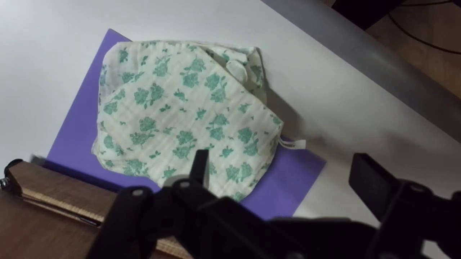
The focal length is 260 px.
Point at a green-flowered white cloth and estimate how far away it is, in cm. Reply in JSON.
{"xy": [173, 107], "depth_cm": 24.1}
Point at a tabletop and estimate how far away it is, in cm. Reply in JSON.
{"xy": [43, 72], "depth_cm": 28.4}
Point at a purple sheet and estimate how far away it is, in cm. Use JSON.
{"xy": [73, 125], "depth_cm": 28.7}
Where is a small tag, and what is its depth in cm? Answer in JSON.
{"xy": [296, 144], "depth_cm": 23.8}
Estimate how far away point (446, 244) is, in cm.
11.4
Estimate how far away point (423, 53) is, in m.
0.91
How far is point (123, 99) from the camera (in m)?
0.24
